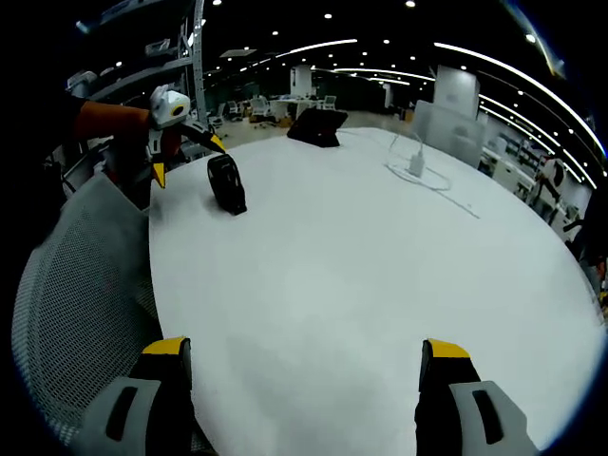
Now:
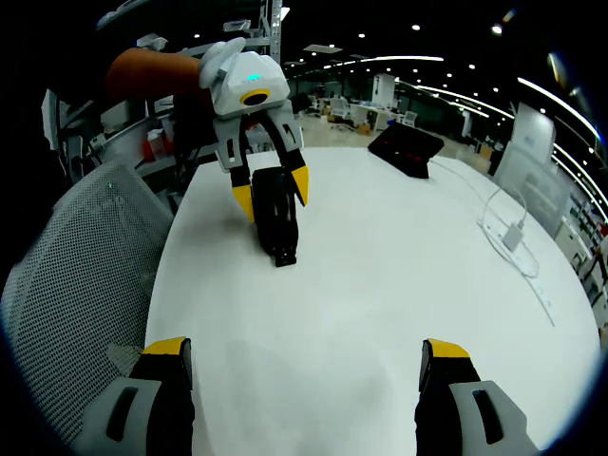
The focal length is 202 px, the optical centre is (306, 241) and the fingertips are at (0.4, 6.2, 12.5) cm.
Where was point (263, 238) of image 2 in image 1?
[221, 203]
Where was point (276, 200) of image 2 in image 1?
[228, 171]
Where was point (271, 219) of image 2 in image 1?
[226, 186]
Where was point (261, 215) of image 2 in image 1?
[221, 184]
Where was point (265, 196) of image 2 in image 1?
[220, 172]
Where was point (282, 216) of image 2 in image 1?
[233, 181]
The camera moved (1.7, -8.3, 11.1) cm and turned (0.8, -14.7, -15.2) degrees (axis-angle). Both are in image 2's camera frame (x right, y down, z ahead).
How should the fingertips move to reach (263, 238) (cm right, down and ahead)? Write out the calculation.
In image 1: (221, 203)
Lens distortion: too large to triangulate
Estimated depth ≈ 22.5 cm
Right of the camera = (x - centre x) * depth / focal length = (263 - 306) * 22.5 / 202 = -4.8 cm
Down from the camera = (y - centre y) * depth / focal length = (238 - 241) * 22.5 / 202 = -0.3 cm
From the fingertips = (right, down, depth) - fingertips = (-4.8, -0.3, 22.5) - (0.4, 6.2, 12.5) = (-5.2, -6.5, 10.0) cm
Between the fingers? no
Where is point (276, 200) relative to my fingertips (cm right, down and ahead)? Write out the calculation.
In image 1: (228, 171)
Lens distortion: too large to triangulate
Estimated depth ≈ 20.4 cm
Right of the camera = (x - centre x) * depth / focal length = (276 - 306) * 20.4 / 202 = -3.0 cm
Down from the camera = (y - centre y) * depth / focal length = (200 - 241) * 20.4 / 202 = -4.1 cm
From the fingertips = (right, down, depth) - fingertips = (-3.0, -4.1, 20.4) - (0.4, 6.2, 12.5) = (-3.4, -10.3, 7.9) cm
Between the fingers? no
